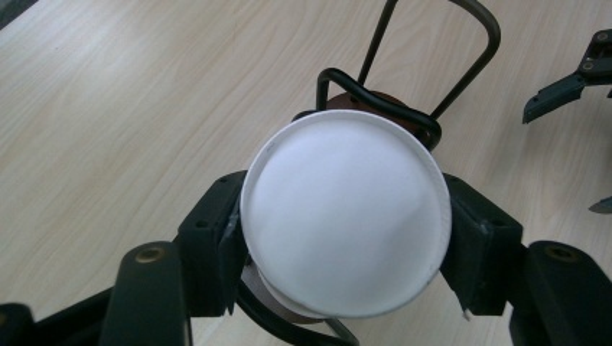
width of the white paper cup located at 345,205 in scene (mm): 52
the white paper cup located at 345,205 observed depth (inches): 3.1
